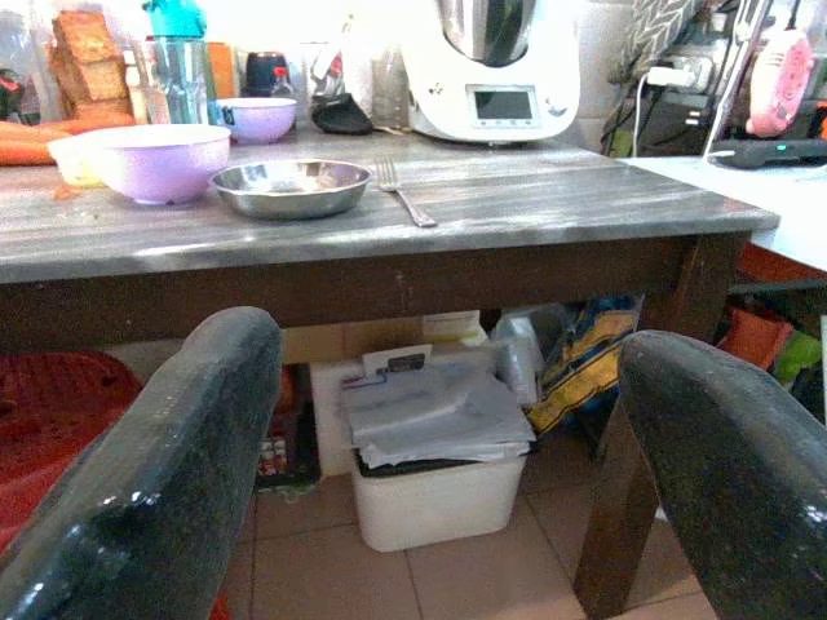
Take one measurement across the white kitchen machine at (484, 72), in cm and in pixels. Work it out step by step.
Actual span ≈ 27.7 cm
Edges: (406, 72), (579, 72)
Apparent span = 579 - 406 = 173 px
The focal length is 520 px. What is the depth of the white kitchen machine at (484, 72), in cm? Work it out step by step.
Depth = focal length * actual span / apparent span = 520 * 27.7 / 173 = 83.3 cm
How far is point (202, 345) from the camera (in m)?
0.08
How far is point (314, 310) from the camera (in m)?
0.45
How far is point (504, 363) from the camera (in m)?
0.97
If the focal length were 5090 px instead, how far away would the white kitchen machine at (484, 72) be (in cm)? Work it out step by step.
Depth = focal length * actual span / apparent span = 5090 * 27.7 / 173 = 815.0 cm
